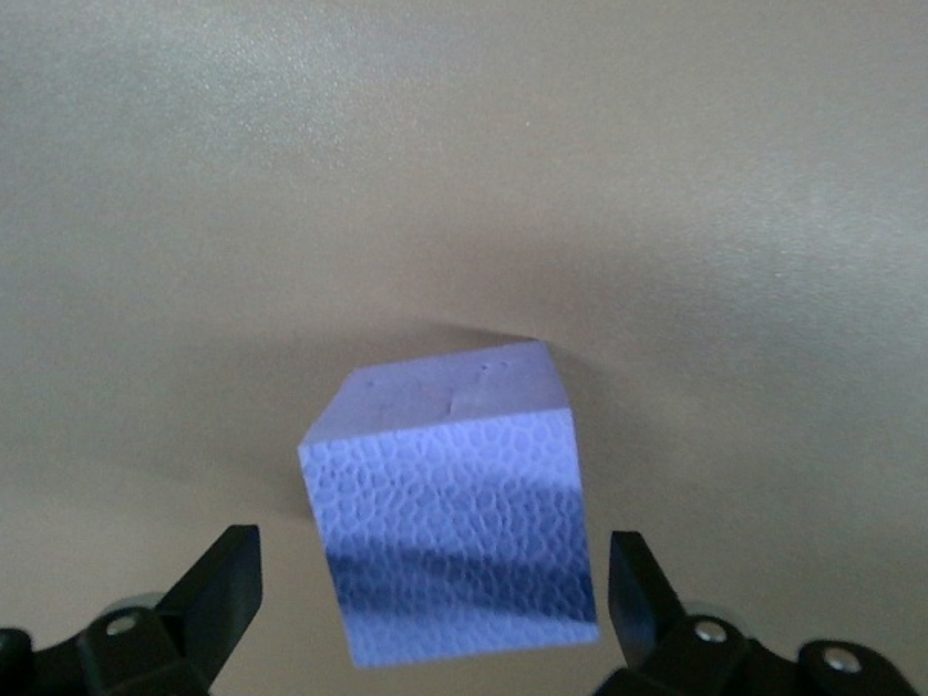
Wrist camera up/down from the gripper axis toward the purple block seen at (454, 505): up
the purple block seen at (454, 505) lateral displacement from the gripper axis: 6 mm right
